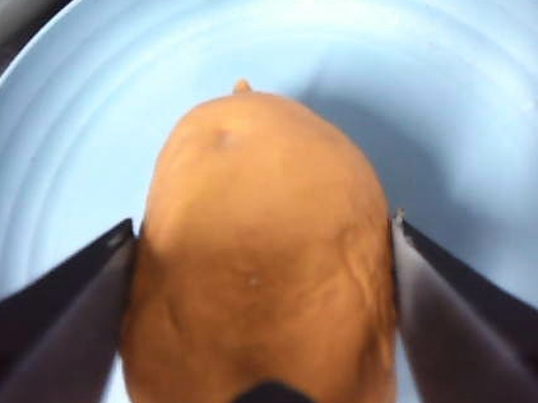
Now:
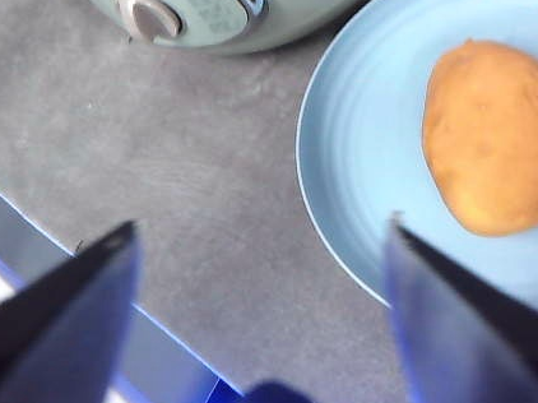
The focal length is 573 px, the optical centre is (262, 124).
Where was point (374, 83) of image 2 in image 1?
[83, 159]
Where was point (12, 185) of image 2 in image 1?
out of view
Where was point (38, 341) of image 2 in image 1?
on the gripper
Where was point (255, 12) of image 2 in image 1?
out of view
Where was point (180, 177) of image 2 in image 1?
out of view
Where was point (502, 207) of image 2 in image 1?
out of view
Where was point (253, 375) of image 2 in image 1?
out of view
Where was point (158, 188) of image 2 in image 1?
out of view
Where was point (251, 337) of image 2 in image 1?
out of view
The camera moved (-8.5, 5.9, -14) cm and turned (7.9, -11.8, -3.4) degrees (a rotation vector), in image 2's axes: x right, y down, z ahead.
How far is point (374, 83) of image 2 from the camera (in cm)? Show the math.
Same point in image 1: (83, 159)
Lens distortion: small
Corrected for the turn = (83, 159) rotated by (-7.9, 11.8, 3.4) degrees = (201, 229)
Parallax in x = 201 - 374 = -173 px
Pixels from centre = 201 - 262 = -61 px
Depth = (focal length × move right - pixels from centre × move ahead) / parallax = (573 × (-8.5) - (-61) × (-14)) / (-173) = (-4870.5 - 854) / (-173) = -5724.5 / (-173) = 33.1 cm
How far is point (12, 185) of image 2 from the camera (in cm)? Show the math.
Same point in image 1: out of view, so can't triangulate
Estimated depth ≈ 44.0 cm
